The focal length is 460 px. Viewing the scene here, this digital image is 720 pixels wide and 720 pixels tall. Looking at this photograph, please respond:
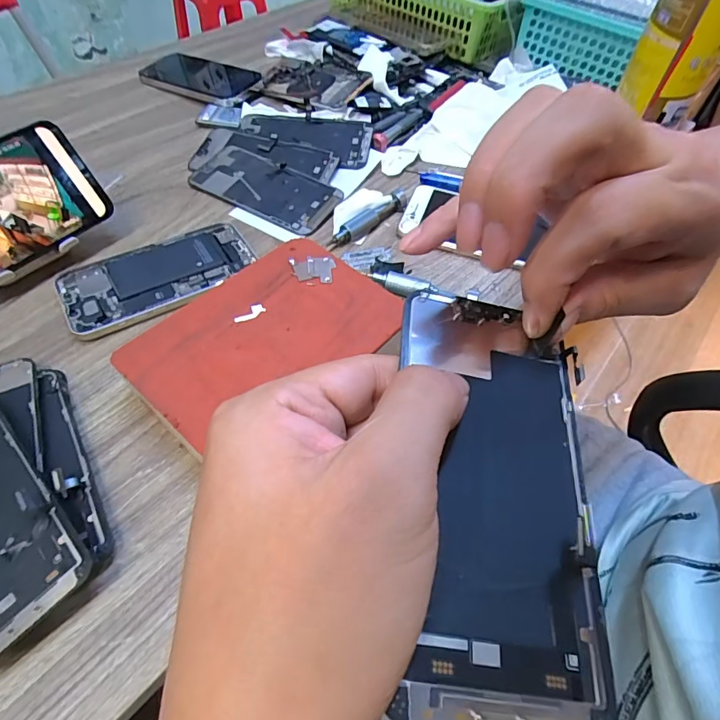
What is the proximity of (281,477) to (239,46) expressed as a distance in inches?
27.42

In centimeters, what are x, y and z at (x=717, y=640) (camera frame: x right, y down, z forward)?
(18.3, 14.4, 23.4)

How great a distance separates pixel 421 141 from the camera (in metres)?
0.485

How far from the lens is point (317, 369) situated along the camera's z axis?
0.158 meters

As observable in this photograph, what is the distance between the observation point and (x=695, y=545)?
0.938 ft

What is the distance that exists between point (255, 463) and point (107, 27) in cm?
252.9

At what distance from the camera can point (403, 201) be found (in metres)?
0.424

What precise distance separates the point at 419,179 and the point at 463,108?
123mm

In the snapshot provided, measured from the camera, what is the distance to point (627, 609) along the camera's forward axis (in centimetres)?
30.5

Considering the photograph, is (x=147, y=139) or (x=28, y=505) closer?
(x=28, y=505)

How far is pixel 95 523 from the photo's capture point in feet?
0.818

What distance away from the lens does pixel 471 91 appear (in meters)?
0.519

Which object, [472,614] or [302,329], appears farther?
[302,329]

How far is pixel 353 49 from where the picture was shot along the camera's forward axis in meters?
0.547

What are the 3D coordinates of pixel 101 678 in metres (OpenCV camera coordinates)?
(-0.122, 0.151, 0.216)

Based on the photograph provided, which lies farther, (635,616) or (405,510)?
(635,616)

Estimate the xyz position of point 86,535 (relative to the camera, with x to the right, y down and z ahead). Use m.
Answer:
(-0.146, 0.094, 0.244)

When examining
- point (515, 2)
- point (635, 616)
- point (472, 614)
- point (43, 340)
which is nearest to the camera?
point (472, 614)

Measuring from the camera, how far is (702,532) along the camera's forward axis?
11.60 inches

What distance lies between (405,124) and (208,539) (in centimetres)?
49.4

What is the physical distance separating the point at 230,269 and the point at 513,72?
0.429m

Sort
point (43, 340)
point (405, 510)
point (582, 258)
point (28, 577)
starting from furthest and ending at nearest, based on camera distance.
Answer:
1. point (43, 340)
2. point (28, 577)
3. point (582, 258)
4. point (405, 510)

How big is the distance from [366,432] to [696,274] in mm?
164
